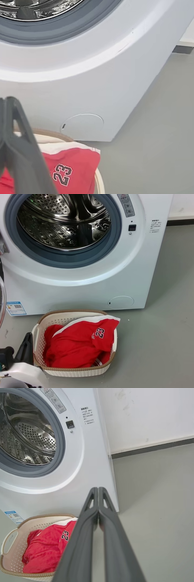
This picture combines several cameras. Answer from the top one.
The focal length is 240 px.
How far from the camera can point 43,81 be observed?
20.08 inches

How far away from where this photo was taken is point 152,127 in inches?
35.80

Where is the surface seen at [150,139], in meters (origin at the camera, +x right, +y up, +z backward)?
(0.160, -0.133, -0.865)

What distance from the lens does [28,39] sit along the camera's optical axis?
45.5cm

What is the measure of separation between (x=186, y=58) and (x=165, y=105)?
1.527ft

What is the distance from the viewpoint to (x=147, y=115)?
94.8cm

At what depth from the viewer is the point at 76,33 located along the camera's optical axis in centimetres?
47.9

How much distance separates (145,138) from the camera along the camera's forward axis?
0.86m

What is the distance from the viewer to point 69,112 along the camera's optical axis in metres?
0.60

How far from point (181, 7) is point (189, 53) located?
100.8cm

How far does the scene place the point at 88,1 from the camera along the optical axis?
18.54 inches

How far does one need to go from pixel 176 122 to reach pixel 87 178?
57.3 centimetres

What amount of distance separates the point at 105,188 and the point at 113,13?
430mm

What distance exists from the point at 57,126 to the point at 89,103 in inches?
4.22

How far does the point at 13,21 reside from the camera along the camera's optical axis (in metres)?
0.44

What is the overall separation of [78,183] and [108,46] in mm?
275

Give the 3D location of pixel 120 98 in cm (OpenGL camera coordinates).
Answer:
(5.0, -0.2, -61.7)

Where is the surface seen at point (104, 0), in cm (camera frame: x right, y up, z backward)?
(1.3, 17.1, -45.4)
